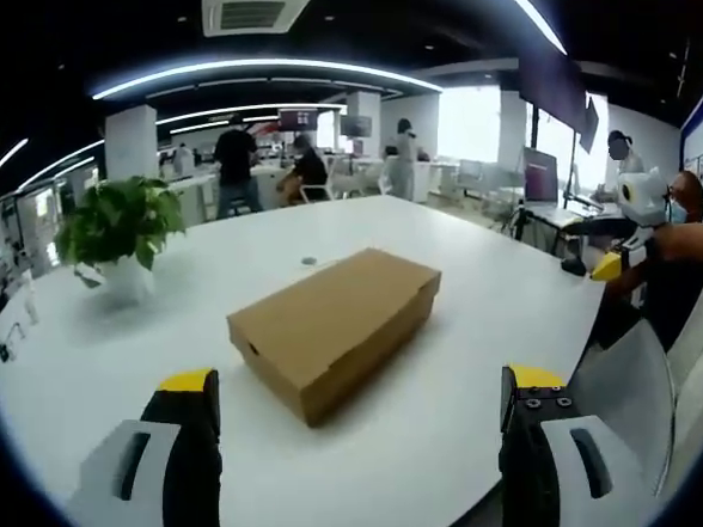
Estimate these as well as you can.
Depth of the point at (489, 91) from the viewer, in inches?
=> 147.7 in.
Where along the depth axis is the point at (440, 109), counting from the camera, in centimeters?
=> 474.2 cm.
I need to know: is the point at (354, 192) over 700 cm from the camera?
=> No.
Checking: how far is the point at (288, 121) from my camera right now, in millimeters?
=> 2961 mm.
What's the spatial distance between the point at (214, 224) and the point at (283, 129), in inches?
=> 102.1 in.
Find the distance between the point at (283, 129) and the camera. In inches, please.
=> 116.5 in.
